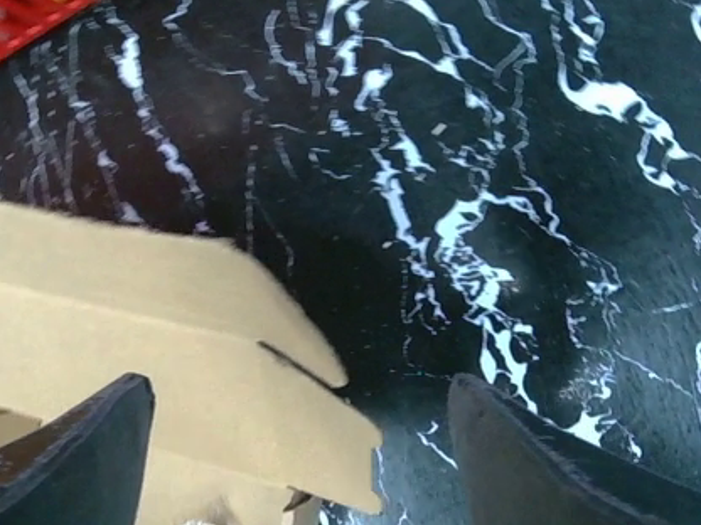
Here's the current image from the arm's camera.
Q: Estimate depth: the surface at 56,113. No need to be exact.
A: 37 centimetres.
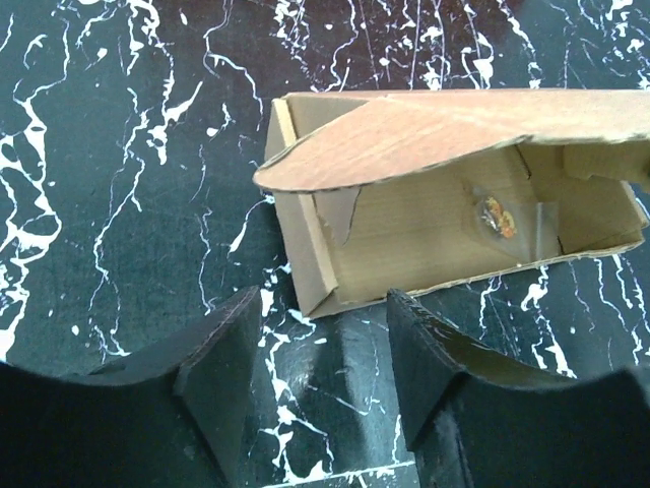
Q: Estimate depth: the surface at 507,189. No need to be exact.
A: 26 centimetres.
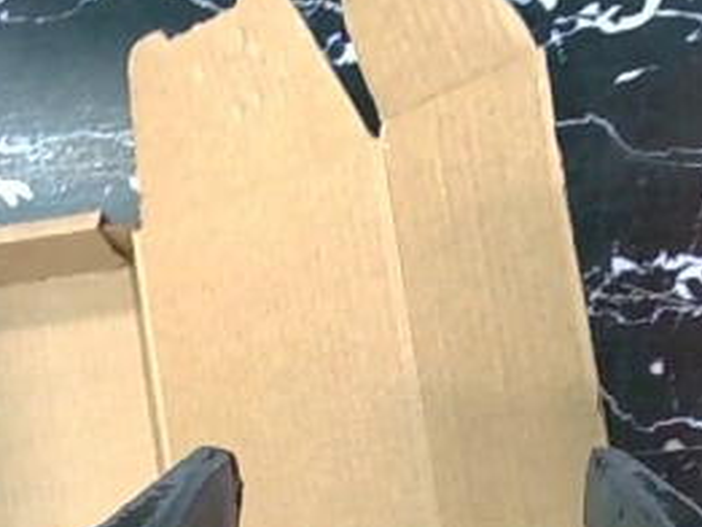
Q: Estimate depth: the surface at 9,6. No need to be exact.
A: 37 centimetres.
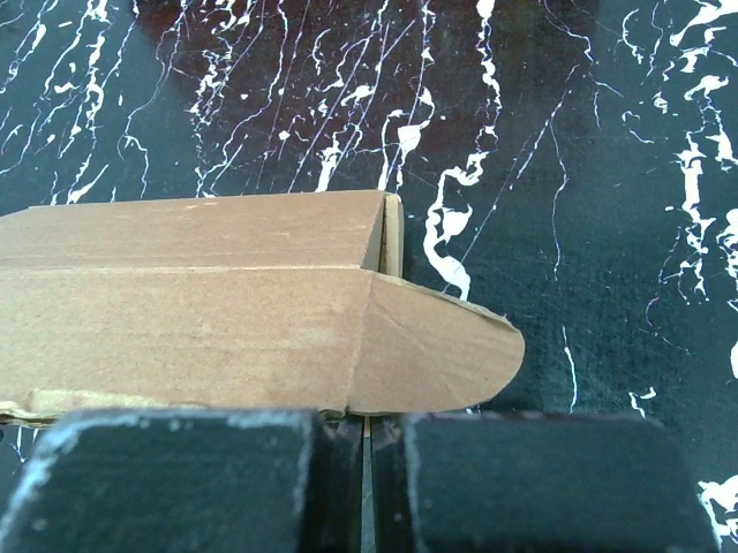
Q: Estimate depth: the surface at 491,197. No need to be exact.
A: 24 centimetres.
